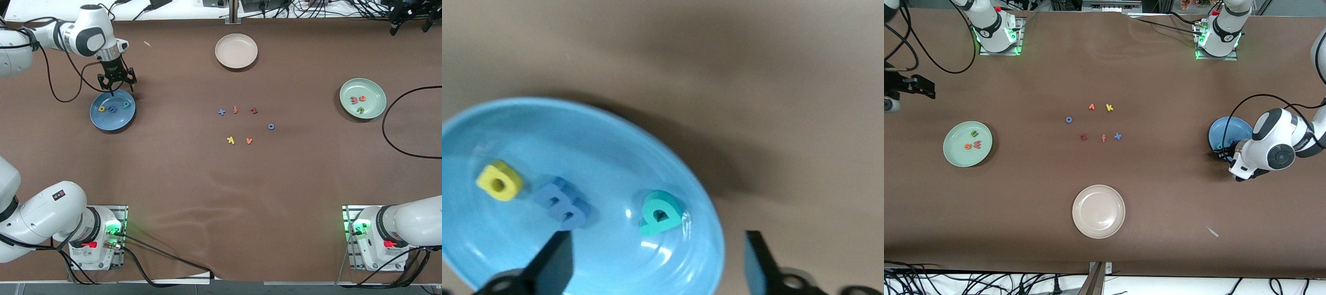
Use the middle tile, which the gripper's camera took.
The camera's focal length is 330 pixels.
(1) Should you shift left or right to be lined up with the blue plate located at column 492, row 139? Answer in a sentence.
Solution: Compared with the jaws, the blue plate located at column 492, row 139 is off to the left.
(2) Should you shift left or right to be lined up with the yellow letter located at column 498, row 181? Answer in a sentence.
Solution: Compared with the jaws, the yellow letter located at column 498, row 181 is off to the left.
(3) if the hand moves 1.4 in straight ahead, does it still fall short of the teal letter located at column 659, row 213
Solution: yes
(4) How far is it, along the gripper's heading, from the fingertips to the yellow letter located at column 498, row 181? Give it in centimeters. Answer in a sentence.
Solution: Ignoring sideways offset, the yellow letter located at column 498, row 181 is ahead of the fingertips along the tool axis by 5.7 cm.
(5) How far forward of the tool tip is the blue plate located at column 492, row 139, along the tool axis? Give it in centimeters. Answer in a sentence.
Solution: Depth-wise, along the approach, the blue plate located at column 492, row 139 lies in front of the fingers by 4.1 cm.
